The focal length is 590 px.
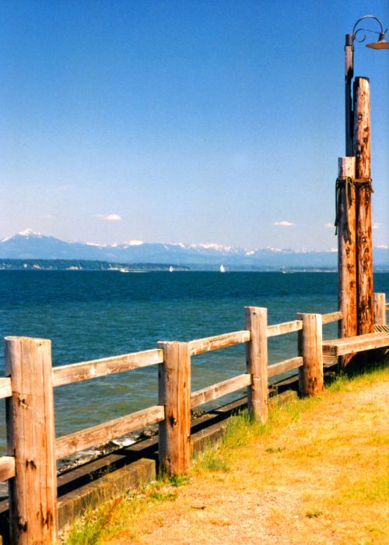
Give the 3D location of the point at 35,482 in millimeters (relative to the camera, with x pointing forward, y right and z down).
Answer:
(4402, -1187, 1565)

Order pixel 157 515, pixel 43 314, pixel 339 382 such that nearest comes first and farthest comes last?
pixel 157 515
pixel 339 382
pixel 43 314

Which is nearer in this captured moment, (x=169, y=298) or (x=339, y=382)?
(x=339, y=382)

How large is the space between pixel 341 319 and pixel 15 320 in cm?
3903

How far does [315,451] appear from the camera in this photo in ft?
22.2

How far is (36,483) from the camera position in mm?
4406

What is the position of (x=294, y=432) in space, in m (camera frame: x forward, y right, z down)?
(7.61, 1.29, 2.06)

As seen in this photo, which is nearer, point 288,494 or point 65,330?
point 288,494

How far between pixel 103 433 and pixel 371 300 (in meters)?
7.07

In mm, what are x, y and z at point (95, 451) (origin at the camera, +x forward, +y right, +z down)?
(9062, -1524, 2755)

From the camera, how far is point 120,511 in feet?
17.0

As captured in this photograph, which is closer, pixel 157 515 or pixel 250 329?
pixel 157 515

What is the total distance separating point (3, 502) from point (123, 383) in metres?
11.5

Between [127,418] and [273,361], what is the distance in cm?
1475

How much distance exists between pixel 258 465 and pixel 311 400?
2.75m

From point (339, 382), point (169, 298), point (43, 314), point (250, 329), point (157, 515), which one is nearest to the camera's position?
point (157, 515)

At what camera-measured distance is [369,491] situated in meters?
5.37

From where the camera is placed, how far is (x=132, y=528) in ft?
16.2

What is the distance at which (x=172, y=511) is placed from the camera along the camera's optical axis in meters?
5.25

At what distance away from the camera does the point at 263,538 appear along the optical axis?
465 cm

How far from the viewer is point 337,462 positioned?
6359 mm

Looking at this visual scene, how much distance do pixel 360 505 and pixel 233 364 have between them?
14542mm

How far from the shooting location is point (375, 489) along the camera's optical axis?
541 cm
